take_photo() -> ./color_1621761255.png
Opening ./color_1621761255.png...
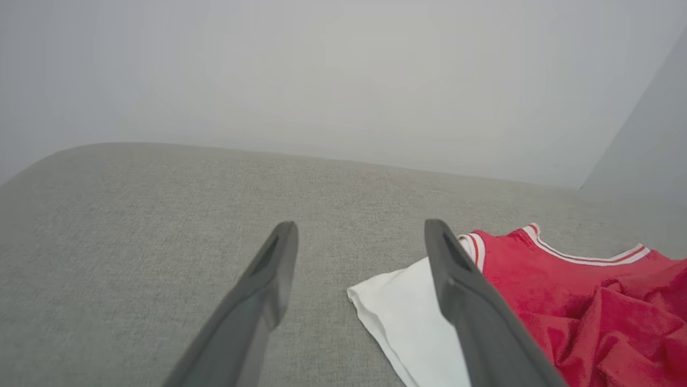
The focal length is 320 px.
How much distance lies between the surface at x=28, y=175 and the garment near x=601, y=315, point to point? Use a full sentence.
A string stretched from the surface at x=28, y=175 to the garment near x=601, y=315 would measure 52.7 centimeters.
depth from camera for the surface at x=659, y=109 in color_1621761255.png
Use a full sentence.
The distance between the camera and the surface at x=659, y=109 in color_1621761255.png comes out to 59.2 centimeters.
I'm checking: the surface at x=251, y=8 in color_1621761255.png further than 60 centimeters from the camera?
No
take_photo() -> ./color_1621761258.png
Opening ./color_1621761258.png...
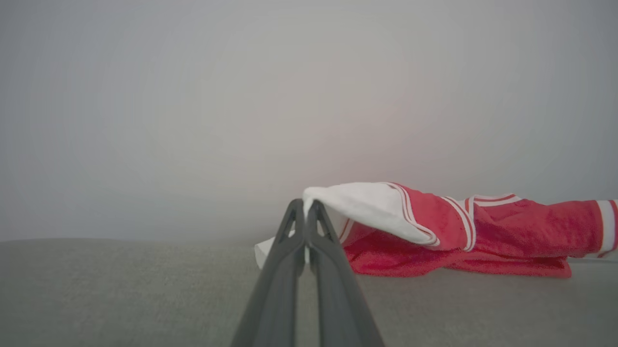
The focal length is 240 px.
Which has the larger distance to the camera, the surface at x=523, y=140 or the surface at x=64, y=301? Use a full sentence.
Checking the surface at x=523, y=140 against the surface at x=64, y=301, the farther from the camera turns out to be the surface at x=523, y=140.
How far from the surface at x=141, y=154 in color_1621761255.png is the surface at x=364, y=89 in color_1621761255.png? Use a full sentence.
Measured in 3D, the distance from the surface at x=364, y=89 in color_1621761255.png to the surface at x=141, y=154 in color_1621761255.png is 34.5 centimeters.
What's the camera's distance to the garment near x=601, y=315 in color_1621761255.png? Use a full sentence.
The distance between the lens and the garment near x=601, y=315 in color_1621761255.png is 20.6 centimeters.
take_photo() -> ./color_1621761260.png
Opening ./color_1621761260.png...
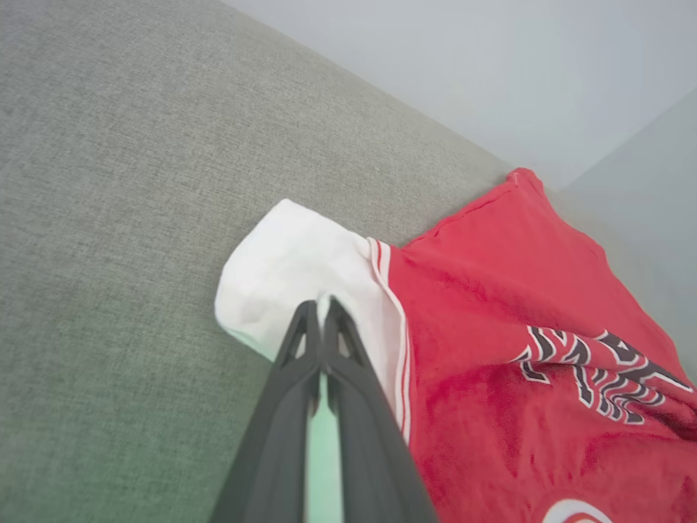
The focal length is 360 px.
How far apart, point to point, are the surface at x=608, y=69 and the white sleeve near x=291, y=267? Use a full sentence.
The actual distance between the surface at x=608, y=69 and the white sleeve near x=291, y=267 is close to 64.9 centimeters.
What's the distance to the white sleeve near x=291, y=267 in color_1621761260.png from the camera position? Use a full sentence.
The distance between the camera and the white sleeve near x=291, y=267 in color_1621761260.png comes out to 15.5 centimeters.
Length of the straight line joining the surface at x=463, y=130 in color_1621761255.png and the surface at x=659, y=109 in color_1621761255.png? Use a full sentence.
The distance from the surface at x=463, y=130 in color_1621761255.png to the surface at x=659, y=109 in color_1621761255.png is 42.5 centimeters.
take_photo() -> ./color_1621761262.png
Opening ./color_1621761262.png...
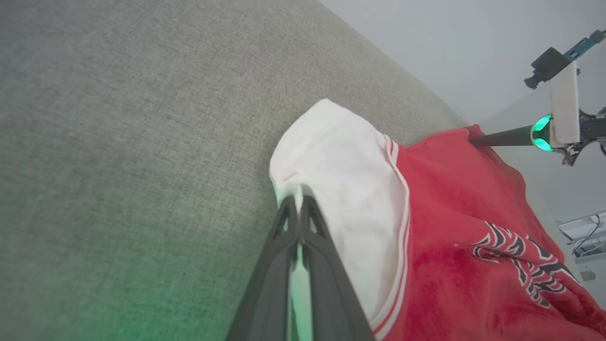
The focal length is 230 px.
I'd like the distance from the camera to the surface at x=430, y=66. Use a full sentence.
Along the camera's viewing axis, the surface at x=430, y=66 is 55.8 centimeters out.
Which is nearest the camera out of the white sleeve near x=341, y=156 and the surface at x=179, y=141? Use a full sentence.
Measured from the camera, the closer of the white sleeve near x=341, y=156 and the surface at x=179, y=141 is the surface at x=179, y=141.
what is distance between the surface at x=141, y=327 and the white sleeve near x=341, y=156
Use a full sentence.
Between the surface at x=141, y=327 and the white sleeve near x=341, y=156, the distance is 11.7 centimeters.
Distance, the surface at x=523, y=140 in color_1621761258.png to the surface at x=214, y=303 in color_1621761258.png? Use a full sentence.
A string stretched from the surface at x=523, y=140 in color_1621761258.png to the surface at x=214, y=303 in color_1621761258.png would measure 46.3 centimeters.
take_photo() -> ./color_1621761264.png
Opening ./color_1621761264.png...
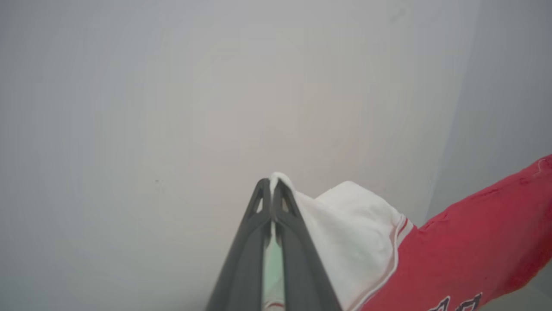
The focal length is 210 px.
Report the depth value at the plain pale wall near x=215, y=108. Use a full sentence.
The plain pale wall near x=215, y=108 is at a depth of 38.3 centimeters.
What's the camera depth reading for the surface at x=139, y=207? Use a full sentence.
The z-distance from the camera to the surface at x=139, y=207 is 42.1 centimeters.
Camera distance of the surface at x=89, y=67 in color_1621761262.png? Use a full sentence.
The surface at x=89, y=67 in color_1621761262.png sits 9.8 centimeters from the camera.
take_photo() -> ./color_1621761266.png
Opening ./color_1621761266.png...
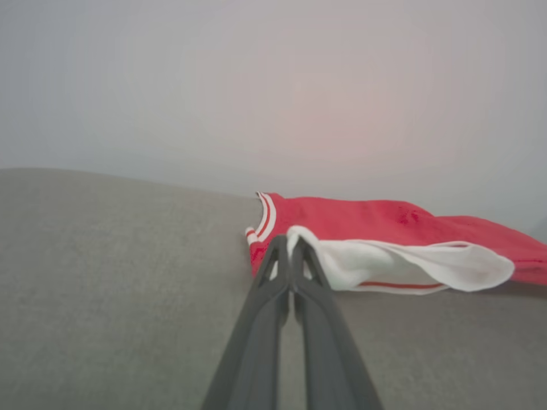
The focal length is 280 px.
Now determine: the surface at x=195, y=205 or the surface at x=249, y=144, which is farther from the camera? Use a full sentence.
Comparing how far the surface at x=195, y=205 and the surface at x=249, y=144 are from the camera, the farther is the surface at x=249, y=144.
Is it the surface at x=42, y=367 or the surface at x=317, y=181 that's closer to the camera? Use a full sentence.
In this photo, of the surface at x=42, y=367 and the surface at x=317, y=181, the one closer to the camera is the surface at x=42, y=367.
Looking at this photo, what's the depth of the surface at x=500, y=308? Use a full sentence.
Looking through the camera, the surface at x=500, y=308 is about 26.9 centimeters away.
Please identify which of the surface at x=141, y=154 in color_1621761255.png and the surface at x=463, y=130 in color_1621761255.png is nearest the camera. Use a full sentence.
Of the surface at x=141, y=154 in color_1621761255.png and the surface at x=463, y=130 in color_1621761255.png, the lower depth value goes to the surface at x=141, y=154 in color_1621761255.png.
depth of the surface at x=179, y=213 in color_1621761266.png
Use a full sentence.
The range from the camera to the surface at x=179, y=213 in color_1621761266.png is 29.8 centimeters.
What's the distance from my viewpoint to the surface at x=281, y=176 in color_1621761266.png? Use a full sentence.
The surface at x=281, y=176 in color_1621761266.png sits 49.4 centimeters from the camera.
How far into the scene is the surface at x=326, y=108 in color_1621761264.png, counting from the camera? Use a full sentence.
The range from the camera to the surface at x=326, y=108 in color_1621761264.png is 43.6 centimeters.
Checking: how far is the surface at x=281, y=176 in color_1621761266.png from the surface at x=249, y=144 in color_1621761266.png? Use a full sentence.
The segment joining the surface at x=281, y=176 in color_1621761266.png and the surface at x=249, y=144 in color_1621761266.png has a length of 7.9 centimeters.
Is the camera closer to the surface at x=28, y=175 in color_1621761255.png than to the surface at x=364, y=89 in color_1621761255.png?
Yes
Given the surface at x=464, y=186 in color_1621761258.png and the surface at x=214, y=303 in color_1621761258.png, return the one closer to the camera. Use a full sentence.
In the comparison between the surface at x=464, y=186 in color_1621761258.png and the surface at x=214, y=303 in color_1621761258.png, the closer to the camera is the surface at x=214, y=303 in color_1621761258.png.
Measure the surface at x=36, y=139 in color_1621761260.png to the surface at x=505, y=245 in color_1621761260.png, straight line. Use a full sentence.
A string stretched from the surface at x=36, y=139 in color_1621761260.png to the surface at x=505, y=245 in color_1621761260.png would measure 27.8 centimeters.
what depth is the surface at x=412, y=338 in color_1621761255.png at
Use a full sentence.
The surface at x=412, y=338 in color_1621761255.png is at a depth of 22.3 centimeters.
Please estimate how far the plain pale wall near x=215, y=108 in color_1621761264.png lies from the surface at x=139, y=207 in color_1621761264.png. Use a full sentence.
A string stretched from the plain pale wall near x=215, y=108 in color_1621761264.png to the surface at x=139, y=207 in color_1621761264.png would measure 25.8 centimeters.
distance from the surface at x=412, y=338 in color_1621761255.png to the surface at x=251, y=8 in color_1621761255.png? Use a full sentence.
The actual distance between the surface at x=412, y=338 in color_1621761255.png and the surface at x=251, y=8 in color_1621761255.png is close to 46.5 centimeters.
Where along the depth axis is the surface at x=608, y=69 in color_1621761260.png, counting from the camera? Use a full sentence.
The estimated depth of the surface at x=608, y=69 in color_1621761260.png from the camera is 54.4 centimeters.
